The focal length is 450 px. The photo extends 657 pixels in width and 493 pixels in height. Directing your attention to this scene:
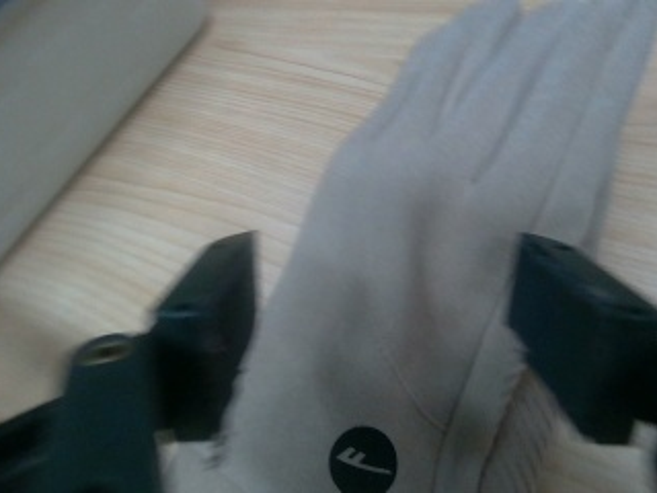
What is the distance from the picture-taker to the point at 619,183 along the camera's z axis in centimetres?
15.0

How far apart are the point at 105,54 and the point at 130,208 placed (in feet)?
0.264

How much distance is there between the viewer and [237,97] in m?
0.232

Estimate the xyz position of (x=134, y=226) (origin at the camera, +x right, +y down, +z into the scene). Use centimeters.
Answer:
(-8.8, -0.9, 20.4)

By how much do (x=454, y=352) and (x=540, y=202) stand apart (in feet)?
0.165

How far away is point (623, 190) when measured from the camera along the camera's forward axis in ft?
0.488

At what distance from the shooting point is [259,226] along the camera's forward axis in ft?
0.603

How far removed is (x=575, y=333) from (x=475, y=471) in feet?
0.139

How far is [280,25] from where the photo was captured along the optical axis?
0.256 metres

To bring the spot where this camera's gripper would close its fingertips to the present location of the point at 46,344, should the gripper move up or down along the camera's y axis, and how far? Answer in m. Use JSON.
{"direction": "down", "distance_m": 0.031}

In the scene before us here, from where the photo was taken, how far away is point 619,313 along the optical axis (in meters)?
0.065

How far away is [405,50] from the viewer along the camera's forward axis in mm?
216

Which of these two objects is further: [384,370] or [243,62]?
[243,62]

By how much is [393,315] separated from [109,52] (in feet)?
0.658

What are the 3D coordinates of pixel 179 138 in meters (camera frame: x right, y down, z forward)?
(-0.075, -0.055, 0.227)

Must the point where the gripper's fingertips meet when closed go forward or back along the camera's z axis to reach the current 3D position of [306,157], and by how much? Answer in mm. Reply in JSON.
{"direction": "forward", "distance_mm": 84}

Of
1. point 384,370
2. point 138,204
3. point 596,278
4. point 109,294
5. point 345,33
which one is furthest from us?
point 345,33

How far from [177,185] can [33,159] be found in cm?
6.8

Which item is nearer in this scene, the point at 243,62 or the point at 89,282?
the point at 89,282

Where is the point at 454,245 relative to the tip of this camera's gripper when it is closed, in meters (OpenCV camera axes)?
(0.023, -0.009, 0.010)

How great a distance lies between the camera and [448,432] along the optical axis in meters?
0.098

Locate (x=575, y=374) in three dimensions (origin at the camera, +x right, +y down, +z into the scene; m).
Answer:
(0.039, 0.020, 0.070)

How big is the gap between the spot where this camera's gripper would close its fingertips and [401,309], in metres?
0.014

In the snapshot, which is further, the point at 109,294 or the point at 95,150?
the point at 95,150

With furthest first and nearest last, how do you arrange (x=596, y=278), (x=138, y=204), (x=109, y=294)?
1. (x=138, y=204)
2. (x=109, y=294)
3. (x=596, y=278)

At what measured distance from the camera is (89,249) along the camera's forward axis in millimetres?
204

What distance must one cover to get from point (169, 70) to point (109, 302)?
148mm
